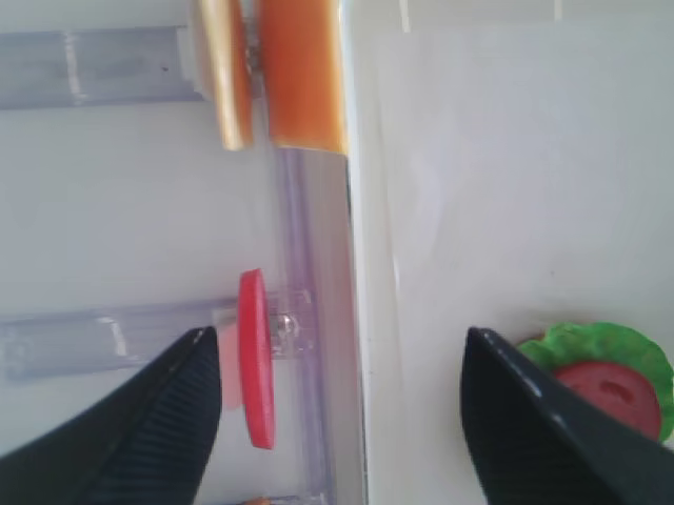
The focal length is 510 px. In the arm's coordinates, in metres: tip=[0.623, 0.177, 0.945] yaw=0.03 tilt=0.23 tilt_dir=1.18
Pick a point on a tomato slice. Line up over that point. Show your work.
Tomato slice: pixel (614, 388)
Spot straight below the gripper: (310, 232)
Offset right in the image: about 0.163 m
Offset up in the image: about -0.086 m
Image right, in the arm's axes = (cos(yaw), sin(yaw)) = (cos(0.03), sin(0.03)) = (1.000, 0.030)
Image up, in the arm's axes = (-sin(yaw), cos(yaw)) = (-0.030, 1.000)
Move = offset right * image right + offset up * image up = 0.163 * (1.000, 0.030) + (-0.086) * (-0.030, 1.000) = (0.166, -0.081) m
New position = tip + move = (0.623, 0.177) + (0.166, -0.081) = (0.789, 0.096) m
Distance to move = sqrt(0.166^2 + (-0.081)^2) = 0.185 m
Lined up already (within 0.02 m)? 0.185 >= 0.02, so no
